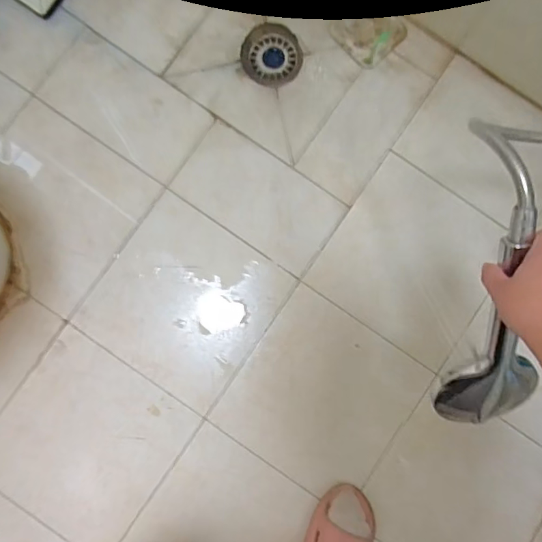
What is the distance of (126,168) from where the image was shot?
0.889 metres

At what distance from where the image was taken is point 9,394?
33.28 inches

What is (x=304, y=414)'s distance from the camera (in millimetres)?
896

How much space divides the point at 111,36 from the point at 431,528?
1056 mm

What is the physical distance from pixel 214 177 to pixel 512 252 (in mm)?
584

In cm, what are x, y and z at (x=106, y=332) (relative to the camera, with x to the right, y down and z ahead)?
(-29.0, 10.8, 86.6)

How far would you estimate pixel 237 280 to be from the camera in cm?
88.9

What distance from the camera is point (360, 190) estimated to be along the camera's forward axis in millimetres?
912

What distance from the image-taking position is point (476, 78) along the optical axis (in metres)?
0.918

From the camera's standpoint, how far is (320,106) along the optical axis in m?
0.917

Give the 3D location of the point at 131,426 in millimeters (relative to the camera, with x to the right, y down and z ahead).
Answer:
(-239, 268, 843)

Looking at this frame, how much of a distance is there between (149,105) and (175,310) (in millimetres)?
381

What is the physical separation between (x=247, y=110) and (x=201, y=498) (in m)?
0.697

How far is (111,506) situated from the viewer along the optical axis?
2.752 ft

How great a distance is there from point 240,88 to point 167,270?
36.4 centimetres

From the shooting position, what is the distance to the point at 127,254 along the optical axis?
87.9 cm

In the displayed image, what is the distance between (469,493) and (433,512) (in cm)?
7.3

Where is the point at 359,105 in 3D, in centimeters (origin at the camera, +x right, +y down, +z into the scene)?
(16.6, -31.1, 92.3)
